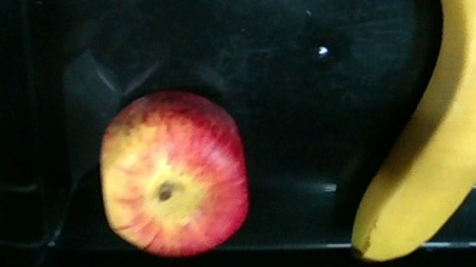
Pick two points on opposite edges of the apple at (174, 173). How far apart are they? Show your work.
Actual size ≈ 6.0 cm
Edges: (102, 180), (245, 167)
Size in pixels = √((245 - 102)² + (180 - 167)²) = 144 px
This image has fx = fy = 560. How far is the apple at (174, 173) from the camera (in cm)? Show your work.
Distance from the camera = focal length × actual size / size in pixels = 560 × 6.0 / 144 = 23.3 cm
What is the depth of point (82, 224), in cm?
30.6
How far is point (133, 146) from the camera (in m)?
0.229
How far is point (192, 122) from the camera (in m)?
0.233
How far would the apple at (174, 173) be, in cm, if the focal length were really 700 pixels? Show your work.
Distance from the camera = focal length × actual size / size in pixels = 700 × 6.0 / 144 = 29.2 cm
